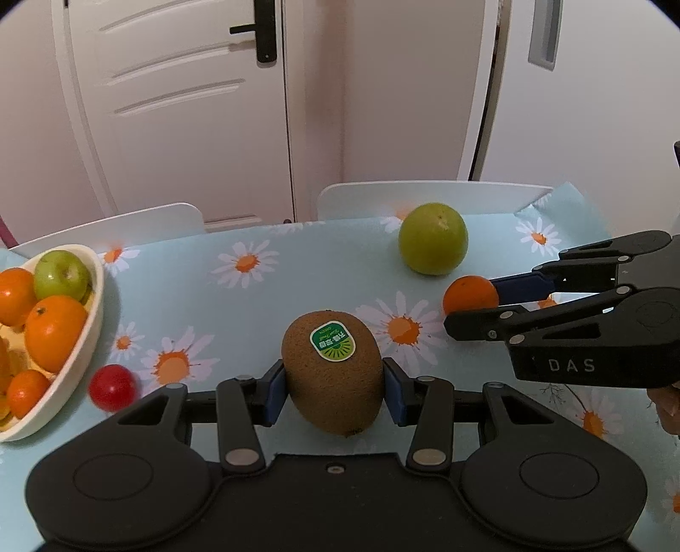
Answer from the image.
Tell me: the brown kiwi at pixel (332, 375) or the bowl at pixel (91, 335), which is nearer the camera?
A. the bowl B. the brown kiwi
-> B.
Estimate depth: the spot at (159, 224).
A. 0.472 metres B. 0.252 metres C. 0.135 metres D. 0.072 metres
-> B.
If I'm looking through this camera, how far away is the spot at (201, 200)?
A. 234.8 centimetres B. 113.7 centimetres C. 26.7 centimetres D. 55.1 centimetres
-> B.
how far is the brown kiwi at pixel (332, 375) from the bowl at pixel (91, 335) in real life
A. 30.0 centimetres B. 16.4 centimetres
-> B.
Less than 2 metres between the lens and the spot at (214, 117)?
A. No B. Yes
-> B.
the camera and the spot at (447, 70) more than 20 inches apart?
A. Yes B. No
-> B.
